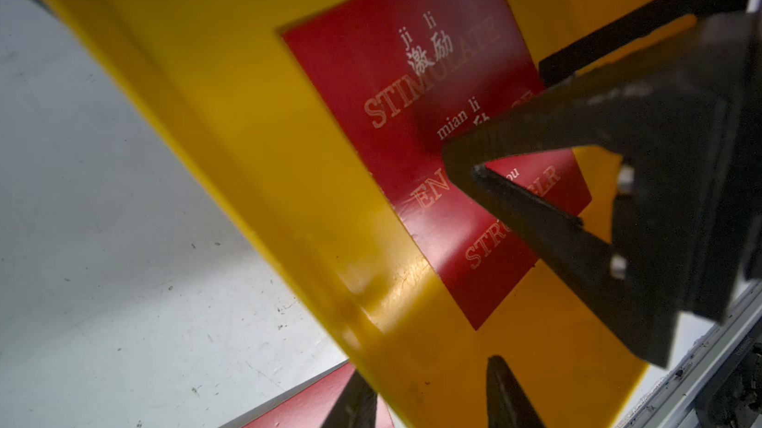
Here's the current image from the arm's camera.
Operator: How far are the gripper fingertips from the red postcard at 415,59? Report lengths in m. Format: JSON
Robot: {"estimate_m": 0.104}
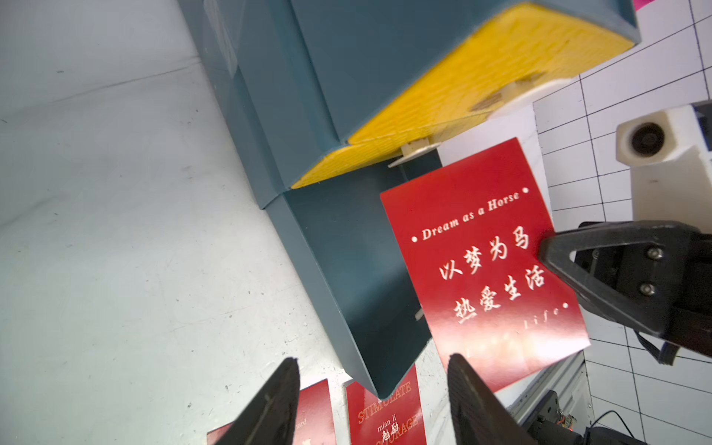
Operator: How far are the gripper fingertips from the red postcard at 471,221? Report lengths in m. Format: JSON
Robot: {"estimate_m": 0.102}
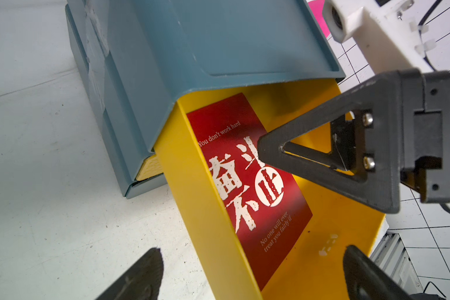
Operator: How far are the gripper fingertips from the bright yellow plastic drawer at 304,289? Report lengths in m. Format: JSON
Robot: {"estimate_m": 0.074}
